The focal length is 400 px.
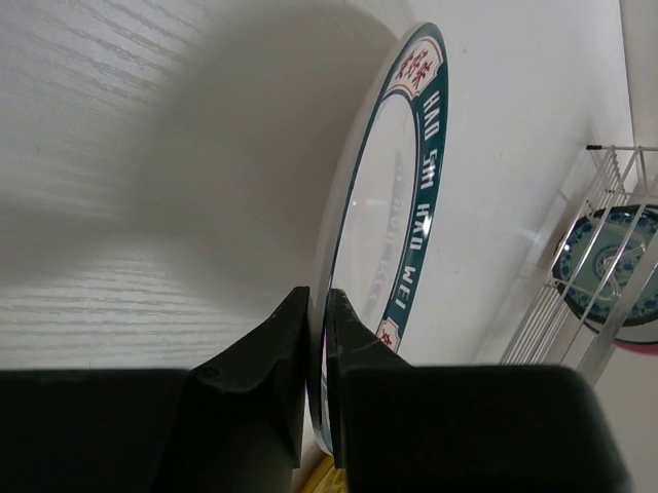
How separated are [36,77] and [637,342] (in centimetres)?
64.0

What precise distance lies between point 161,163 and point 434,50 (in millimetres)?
130

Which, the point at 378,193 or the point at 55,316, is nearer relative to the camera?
the point at 55,316

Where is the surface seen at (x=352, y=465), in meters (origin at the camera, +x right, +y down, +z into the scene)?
(0.001, 0.016, 0.029)

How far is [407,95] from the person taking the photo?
180mm

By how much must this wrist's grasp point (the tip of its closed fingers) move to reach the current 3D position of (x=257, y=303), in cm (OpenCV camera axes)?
(-2.8, 0.7, 3.4)

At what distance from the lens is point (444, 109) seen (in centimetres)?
20.7

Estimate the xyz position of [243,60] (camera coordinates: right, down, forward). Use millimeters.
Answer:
(-29, -64, 132)

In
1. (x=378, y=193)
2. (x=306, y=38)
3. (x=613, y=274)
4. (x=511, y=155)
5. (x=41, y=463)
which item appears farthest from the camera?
(x=613, y=274)

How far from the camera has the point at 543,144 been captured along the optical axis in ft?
1.171

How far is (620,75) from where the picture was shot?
1.421ft

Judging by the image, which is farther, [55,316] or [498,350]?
[498,350]

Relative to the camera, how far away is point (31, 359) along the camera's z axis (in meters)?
0.124

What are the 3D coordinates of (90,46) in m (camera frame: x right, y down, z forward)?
(-0.062, -0.053, 0.102)

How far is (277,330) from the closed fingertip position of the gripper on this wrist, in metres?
0.051

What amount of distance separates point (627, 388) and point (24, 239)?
1.075m

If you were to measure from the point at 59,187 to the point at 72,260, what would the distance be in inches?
0.91

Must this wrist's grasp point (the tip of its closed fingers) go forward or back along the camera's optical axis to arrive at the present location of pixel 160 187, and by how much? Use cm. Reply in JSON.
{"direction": "back", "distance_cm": 1.9}

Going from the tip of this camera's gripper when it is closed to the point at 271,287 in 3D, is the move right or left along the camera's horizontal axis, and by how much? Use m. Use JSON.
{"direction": "left", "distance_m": 0.022}

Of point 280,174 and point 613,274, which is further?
point 613,274

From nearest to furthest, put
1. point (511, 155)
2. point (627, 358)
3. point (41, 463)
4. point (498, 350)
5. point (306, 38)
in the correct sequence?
point (41, 463) < point (306, 38) < point (511, 155) < point (498, 350) < point (627, 358)

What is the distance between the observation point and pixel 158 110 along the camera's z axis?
12.0 centimetres

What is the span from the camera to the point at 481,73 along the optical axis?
0.238m

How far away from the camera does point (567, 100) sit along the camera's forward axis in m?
0.353

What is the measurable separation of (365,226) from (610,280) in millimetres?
435

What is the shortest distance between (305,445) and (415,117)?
0.226 meters

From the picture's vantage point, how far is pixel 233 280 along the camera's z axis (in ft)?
0.554
